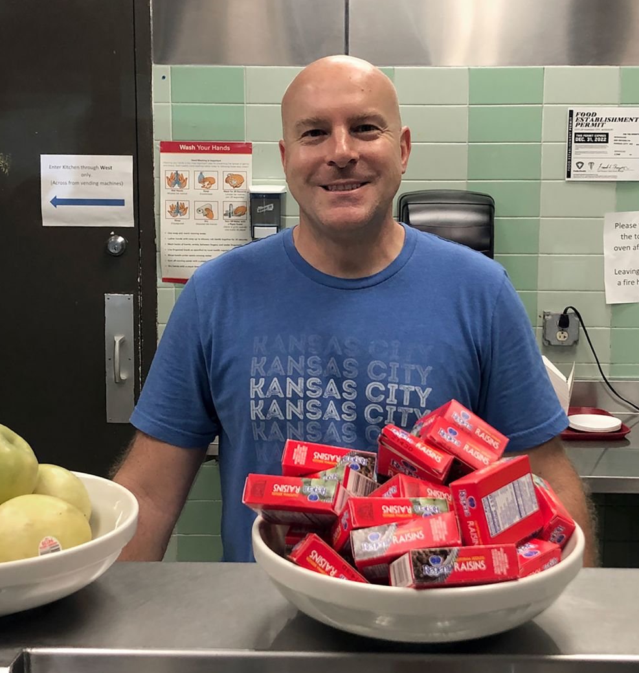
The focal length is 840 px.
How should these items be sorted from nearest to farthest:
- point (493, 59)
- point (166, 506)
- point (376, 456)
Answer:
point (376, 456), point (166, 506), point (493, 59)

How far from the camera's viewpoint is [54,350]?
9.51 ft

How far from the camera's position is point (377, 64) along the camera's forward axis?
2715 mm

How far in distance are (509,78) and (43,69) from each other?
1546 mm

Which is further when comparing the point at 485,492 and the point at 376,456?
the point at 376,456

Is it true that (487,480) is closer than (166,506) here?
Yes

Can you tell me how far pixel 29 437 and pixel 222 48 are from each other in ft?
4.89

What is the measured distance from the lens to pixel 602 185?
2.71 metres

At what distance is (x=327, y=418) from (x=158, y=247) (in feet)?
5.06

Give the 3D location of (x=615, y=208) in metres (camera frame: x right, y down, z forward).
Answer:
(0.96, -0.42, 2.72)

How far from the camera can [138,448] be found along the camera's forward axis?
4.99ft

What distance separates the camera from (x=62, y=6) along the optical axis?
9.04ft

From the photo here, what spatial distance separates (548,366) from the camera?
95.8 inches

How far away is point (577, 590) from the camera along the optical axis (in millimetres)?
857

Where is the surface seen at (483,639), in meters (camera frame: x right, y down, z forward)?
(0.15, 0.27, 0.75)

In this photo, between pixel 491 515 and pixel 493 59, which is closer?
pixel 491 515

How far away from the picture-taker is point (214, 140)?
9.03 feet

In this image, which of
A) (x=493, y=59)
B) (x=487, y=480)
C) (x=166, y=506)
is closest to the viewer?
(x=487, y=480)

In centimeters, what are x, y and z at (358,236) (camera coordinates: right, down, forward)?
(7, -18, 149)

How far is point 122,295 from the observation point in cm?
285

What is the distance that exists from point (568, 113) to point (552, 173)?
0.64 feet

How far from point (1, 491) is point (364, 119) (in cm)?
96

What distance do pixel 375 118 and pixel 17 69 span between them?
5.88 feet
